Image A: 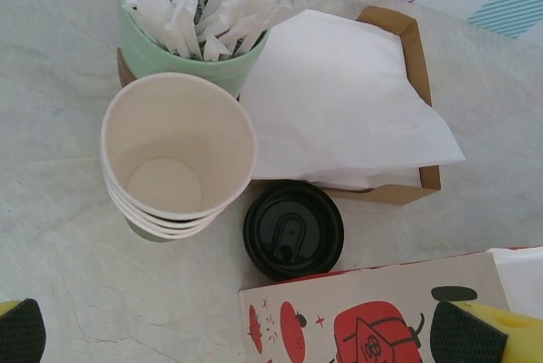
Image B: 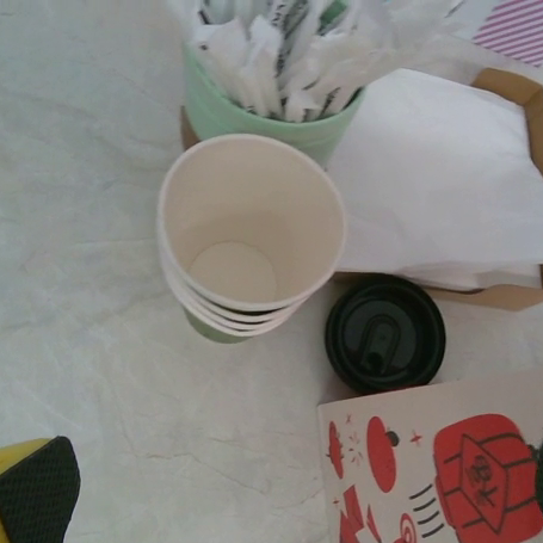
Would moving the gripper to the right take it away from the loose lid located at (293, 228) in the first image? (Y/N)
N
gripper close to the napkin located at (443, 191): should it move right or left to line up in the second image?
right
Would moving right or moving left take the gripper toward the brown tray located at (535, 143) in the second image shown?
right
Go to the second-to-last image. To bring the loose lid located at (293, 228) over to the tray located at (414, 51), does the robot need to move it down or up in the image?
up
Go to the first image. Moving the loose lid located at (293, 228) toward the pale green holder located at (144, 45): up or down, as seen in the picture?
up
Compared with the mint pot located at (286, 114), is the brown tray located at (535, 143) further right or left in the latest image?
right
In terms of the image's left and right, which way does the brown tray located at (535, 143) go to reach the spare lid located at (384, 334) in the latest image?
left
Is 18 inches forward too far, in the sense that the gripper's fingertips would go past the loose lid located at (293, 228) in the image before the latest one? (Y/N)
Y
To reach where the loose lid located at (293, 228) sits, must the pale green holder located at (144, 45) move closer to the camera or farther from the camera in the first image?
farther
